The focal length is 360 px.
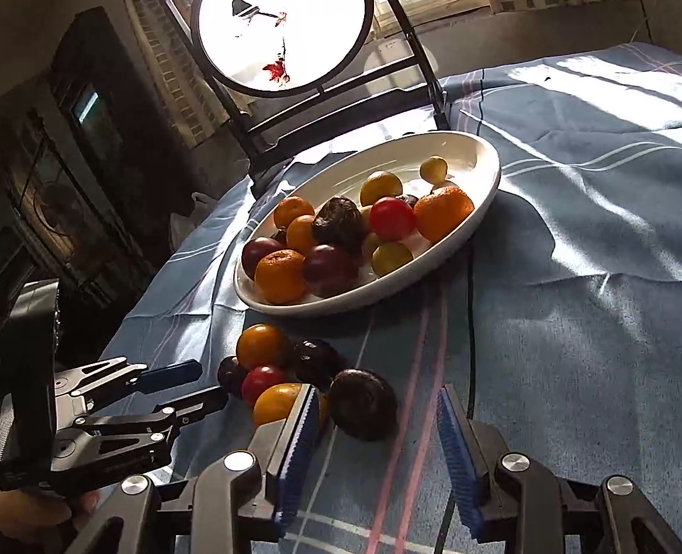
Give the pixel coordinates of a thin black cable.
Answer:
[469, 326]

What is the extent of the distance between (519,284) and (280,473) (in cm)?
17.4

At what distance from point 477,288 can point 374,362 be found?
77mm

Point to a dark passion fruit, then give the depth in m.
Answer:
(363,402), 0.164 m

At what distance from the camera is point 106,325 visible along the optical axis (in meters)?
2.707

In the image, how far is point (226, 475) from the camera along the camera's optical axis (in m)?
0.069

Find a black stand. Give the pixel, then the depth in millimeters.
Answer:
(284, 10), 453 millimeters

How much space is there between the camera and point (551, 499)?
0.054 metres

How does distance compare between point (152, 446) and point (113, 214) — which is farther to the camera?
point (113, 214)

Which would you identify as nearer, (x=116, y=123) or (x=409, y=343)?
(x=409, y=343)

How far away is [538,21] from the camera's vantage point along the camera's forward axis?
0.749 metres

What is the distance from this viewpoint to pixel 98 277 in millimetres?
2507

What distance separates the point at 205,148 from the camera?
151.8cm

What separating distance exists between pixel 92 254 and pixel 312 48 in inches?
101.86

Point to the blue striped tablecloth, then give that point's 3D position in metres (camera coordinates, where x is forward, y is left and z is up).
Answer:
[640,285], at (0.144, -0.160, -0.001)

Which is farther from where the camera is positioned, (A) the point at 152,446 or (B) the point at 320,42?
(B) the point at 320,42

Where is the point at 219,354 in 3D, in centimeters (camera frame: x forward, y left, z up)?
(29.6, 10.7, -6.5)

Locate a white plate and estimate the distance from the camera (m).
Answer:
(485, 197), 0.218 m

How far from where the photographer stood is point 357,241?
263mm

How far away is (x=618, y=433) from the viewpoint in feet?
0.339

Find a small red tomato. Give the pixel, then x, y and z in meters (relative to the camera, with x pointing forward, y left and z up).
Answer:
(390, 218), at (0.239, -0.033, 0.039)

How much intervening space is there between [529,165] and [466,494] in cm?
29.9

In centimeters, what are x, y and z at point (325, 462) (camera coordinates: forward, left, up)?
(17.1, 1.0, -9.7)
